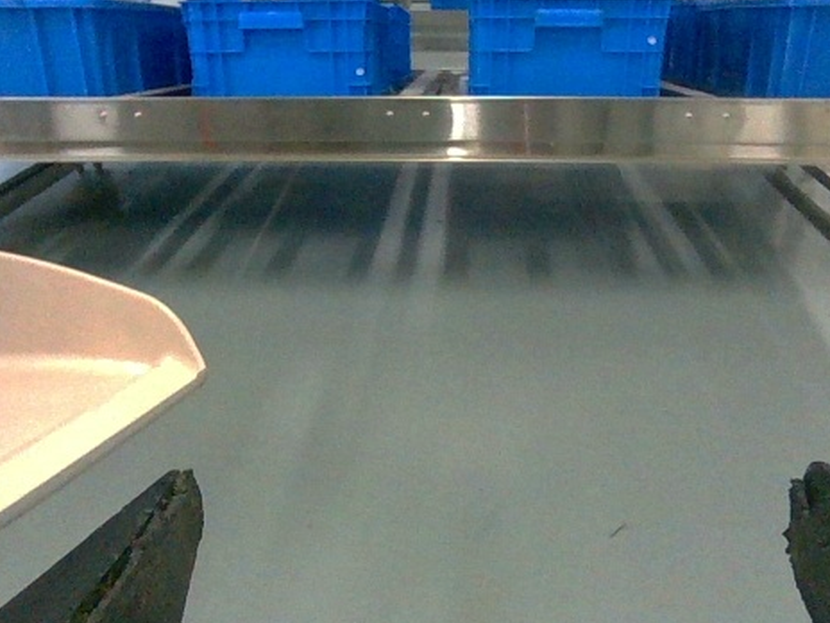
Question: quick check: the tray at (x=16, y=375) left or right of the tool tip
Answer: left

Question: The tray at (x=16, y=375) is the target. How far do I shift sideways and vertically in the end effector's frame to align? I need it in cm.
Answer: 18.2 left, 9.6 down

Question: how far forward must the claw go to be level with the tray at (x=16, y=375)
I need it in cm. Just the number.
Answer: 17.2

